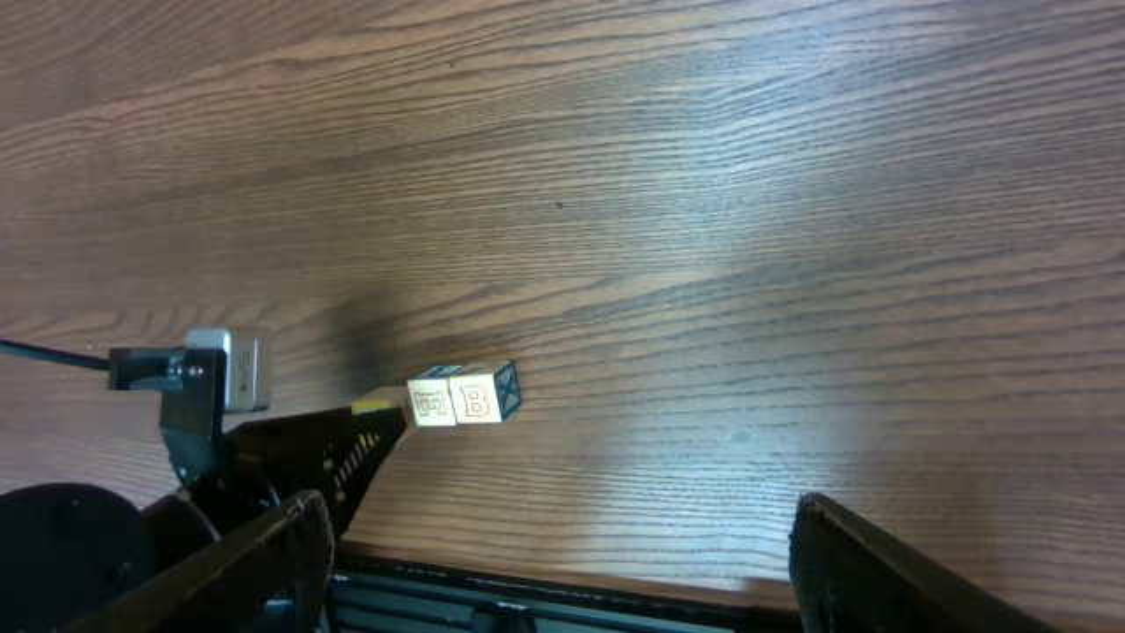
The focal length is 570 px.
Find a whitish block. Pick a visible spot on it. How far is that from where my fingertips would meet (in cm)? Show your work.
Where the fingertips would meet: at (556, 523), depth ≈ 9.5 cm
Whitish block: at (486, 384), depth ≈ 33.1 cm
Ahead = object depth - fingertip depth = 33.1 - 9.5 = 23.6 cm
Right of the fingertips ≈ -4.1 cm
Down from the fingertips ≈ 0.6 cm
Straight-line distance = √(ahead² + right² + down²) = √(23.6² + (-4.1)² + 0.6²) = 24.0 cm
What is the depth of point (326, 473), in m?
0.300
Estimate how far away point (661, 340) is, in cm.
31.9
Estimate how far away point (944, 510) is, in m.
0.285
